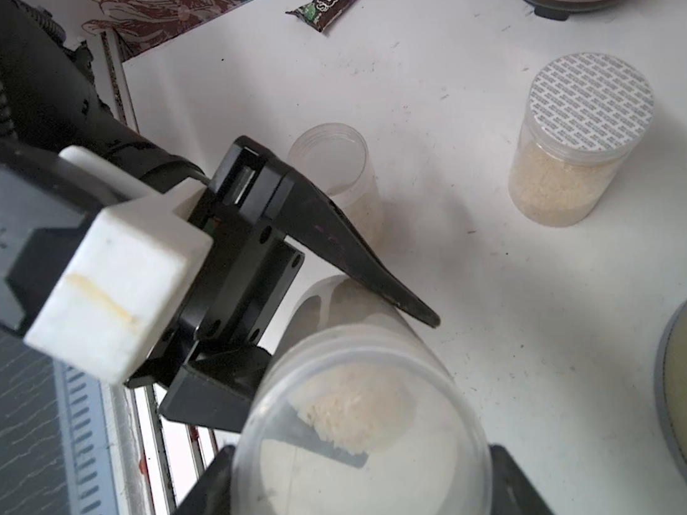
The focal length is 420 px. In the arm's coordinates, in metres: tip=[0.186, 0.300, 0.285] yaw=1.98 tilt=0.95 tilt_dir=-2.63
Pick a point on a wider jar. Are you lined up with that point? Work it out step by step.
Wider jar: pixel (587, 117)
Going straight down, the gripper lands at: (411, 462)
Gap right in the picture ≈ 0.139 m
Gap up in the picture ≈ 0.205 m
Picture right, in the arm's axes = (cos(yaw), sin(yaw)) = (cos(1.98), sin(1.98)) = (-0.398, 0.917)
Picture up, in the arm's axes = (-sin(yaw), cos(yaw)) = (-0.917, -0.398)
Move = gap right · picture right + gap up · picture up = 0.139 · (-0.398, 0.917) + 0.205 · (-0.917, -0.398) = (-0.243, 0.046) m
Goal = tip + move = (0.186, 0.300) + (-0.243, 0.046) = (-0.057, 0.346) m
Length of the move = √((-0.243)² + 0.046²) = 0.247 m
Lined up (within 0.02 m)? 0.247 ≥ 0.02, so no
